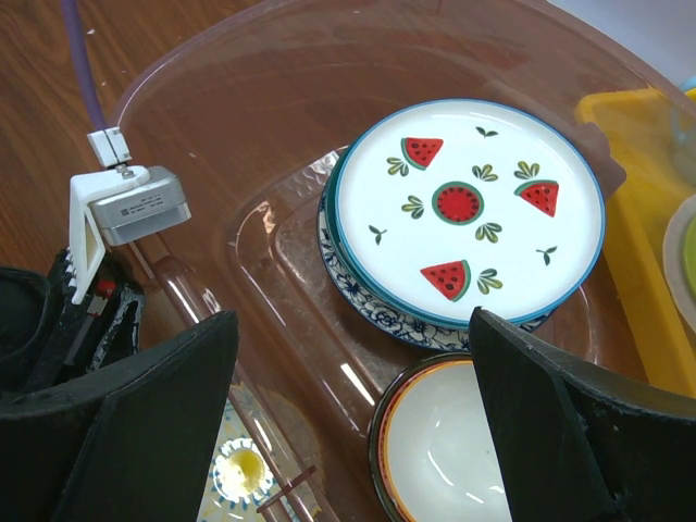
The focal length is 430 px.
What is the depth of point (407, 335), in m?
0.319
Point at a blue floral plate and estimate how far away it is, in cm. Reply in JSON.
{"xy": [389, 320], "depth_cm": 32.6}
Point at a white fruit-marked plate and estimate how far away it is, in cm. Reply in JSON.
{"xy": [468, 206], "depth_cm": 34.3}
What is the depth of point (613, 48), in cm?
50.4
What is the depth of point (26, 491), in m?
0.058
